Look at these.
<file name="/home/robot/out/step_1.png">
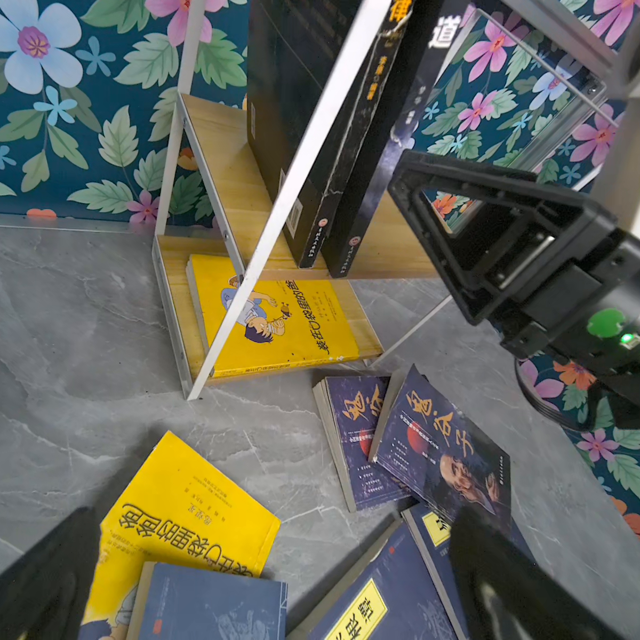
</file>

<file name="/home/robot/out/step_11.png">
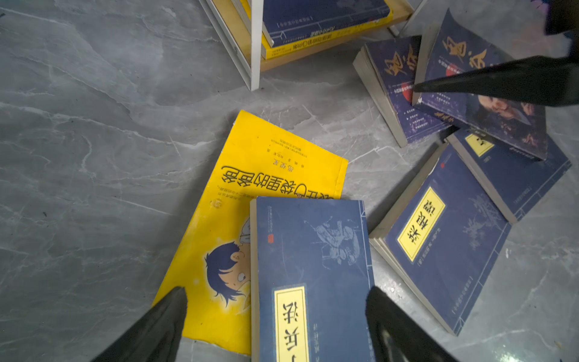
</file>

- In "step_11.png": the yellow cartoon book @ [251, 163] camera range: 222 millimeters.
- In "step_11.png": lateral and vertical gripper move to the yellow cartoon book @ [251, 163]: 27 millimeters left / 6 millimeters up.
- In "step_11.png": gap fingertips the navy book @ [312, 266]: 107 millimeters.
